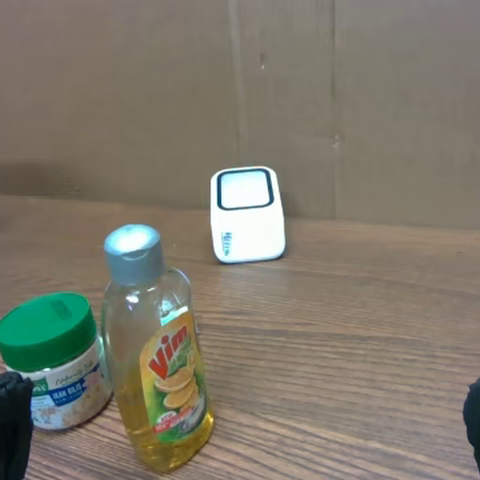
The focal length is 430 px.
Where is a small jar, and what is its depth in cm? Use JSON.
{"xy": [46, 332], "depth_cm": 29.9}
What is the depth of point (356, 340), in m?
0.393
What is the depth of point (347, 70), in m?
0.556
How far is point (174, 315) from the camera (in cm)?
25.1
